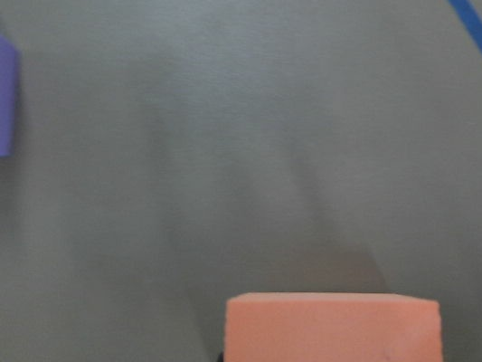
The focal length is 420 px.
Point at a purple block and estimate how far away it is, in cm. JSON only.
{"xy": [9, 54], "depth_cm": 22.1}
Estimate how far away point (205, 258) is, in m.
0.191
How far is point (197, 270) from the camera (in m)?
0.189
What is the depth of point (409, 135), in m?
0.204
